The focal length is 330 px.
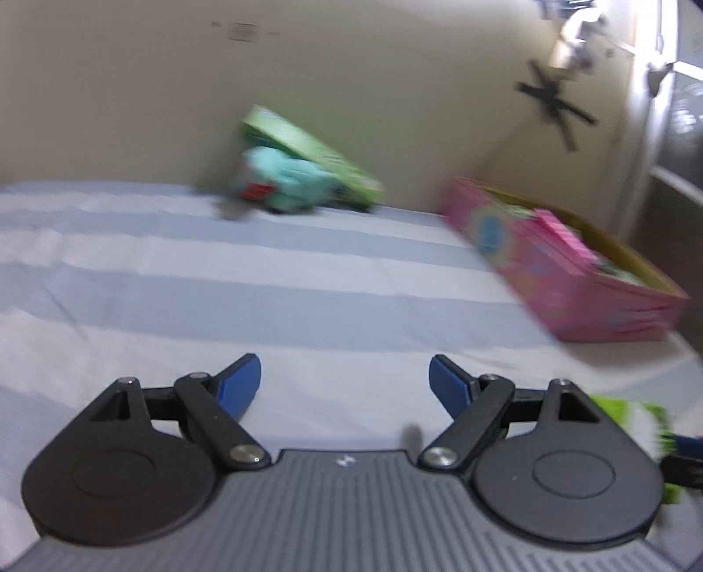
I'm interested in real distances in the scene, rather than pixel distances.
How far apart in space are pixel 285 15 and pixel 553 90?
418mm

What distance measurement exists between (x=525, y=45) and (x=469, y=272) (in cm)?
37.7

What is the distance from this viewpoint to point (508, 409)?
84 millimetres

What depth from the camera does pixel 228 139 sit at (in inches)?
12.92

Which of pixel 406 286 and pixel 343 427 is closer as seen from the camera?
pixel 343 427

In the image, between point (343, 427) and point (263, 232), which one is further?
point (263, 232)

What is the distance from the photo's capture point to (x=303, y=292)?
20.6 centimetres

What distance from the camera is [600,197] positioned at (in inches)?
19.69

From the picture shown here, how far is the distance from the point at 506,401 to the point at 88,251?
0.897ft

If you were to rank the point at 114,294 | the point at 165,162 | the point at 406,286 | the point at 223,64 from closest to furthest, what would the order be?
1. the point at 114,294
2. the point at 406,286
3. the point at 223,64
4. the point at 165,162

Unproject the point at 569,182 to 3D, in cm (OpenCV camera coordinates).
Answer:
(41.7, -18.9, 47.4)

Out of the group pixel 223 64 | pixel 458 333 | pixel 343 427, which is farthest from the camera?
pixel 223 64

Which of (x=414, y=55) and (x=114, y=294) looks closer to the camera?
(x=114, y=294)

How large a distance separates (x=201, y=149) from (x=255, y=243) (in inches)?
6.94

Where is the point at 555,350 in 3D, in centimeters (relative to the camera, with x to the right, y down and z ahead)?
(16.3, 5.3, 20.9)

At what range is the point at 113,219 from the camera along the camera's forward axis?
232 mm

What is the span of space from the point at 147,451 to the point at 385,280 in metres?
0.207

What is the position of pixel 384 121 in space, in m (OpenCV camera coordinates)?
(0.045, -0.202, 0.362)

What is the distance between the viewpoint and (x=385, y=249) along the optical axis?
291 mm

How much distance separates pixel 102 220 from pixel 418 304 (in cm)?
28.9

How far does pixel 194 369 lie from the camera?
134 millimetres

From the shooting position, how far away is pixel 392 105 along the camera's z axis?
352mm

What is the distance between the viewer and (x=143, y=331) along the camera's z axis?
14.2cm
